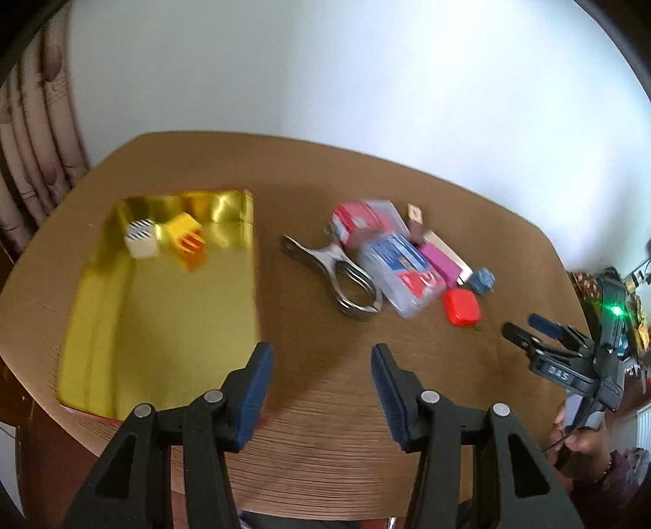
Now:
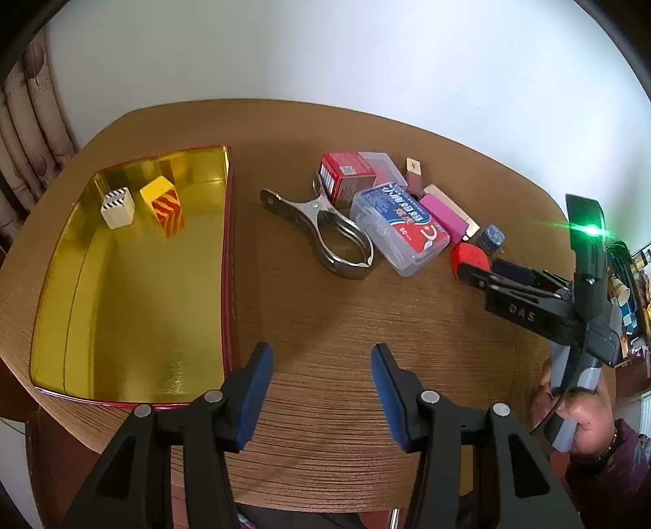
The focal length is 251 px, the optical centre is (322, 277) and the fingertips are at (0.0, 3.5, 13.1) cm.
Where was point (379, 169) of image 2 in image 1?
[385, 219]
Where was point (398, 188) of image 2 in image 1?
[401, 237]
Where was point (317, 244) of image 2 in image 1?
[330, 288]
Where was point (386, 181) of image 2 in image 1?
[390, 230]
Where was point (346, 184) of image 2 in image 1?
[357, 235]
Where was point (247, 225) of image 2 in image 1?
[267, 268]
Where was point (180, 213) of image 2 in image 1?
[202, 251]
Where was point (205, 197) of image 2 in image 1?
[226, 237]
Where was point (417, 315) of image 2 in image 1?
[416, 353]
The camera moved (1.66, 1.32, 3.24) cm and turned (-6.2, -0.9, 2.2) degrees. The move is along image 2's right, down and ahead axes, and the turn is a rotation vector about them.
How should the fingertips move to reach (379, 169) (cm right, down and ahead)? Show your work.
In image 1: (385, 219)
Lens distortion: too large to triangulate
Depth by eye ≈ 27.5 cm
Right of the camera ≈ 6.8 cm
Down from the camera ≈ -13.0 cm
From the fingertips = (right, down, depth) − fingertips = (6.8, -13.0, 27.5) − (0.0, 3.5, 13.1) = (6.8, -16.5, 14.4) cm
Between the fingers? no
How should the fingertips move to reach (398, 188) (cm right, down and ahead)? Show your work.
In image 1: (401, 237)
Lens distortion: too large to triangulate
Depth by eye ≈ 24.3 cm
Right of the camera ≈ 7.9 cm
Down from the camera ≈ -9.4 cm
From the fingertips = (right, down, depth) − fingertips = (7.9, -9.4, 24.3) − (0.0, 3.5, 13.1) = (7.9, -12.9, 11.2) cm
Between the fingers? no
